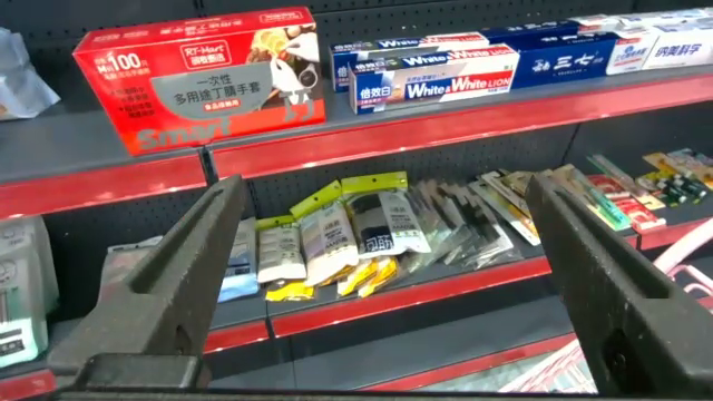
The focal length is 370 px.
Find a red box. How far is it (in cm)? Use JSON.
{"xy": [204, 79], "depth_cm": 38.5}
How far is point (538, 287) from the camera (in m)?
1.087
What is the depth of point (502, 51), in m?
0.470
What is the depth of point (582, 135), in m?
0.971
